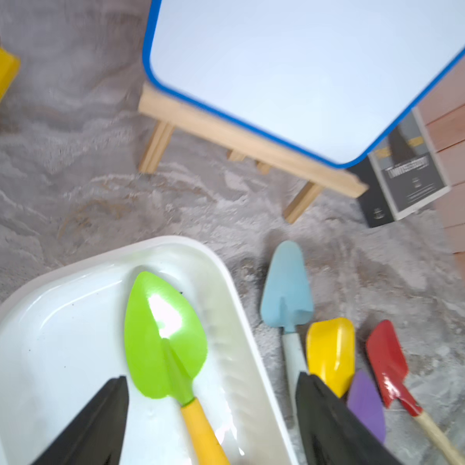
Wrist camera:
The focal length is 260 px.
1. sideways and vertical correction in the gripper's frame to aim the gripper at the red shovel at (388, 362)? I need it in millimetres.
right: 232 millimetres and down: 204 millimetres
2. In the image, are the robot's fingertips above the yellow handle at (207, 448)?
yes
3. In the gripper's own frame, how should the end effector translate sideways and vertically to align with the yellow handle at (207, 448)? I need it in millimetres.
left: 4 millimetres and down: 148 millimetres
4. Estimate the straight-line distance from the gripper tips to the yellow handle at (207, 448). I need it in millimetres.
157 millimetres
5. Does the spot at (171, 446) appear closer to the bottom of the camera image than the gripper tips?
yes
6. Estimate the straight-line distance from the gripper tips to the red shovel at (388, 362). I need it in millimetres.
354 millimetres
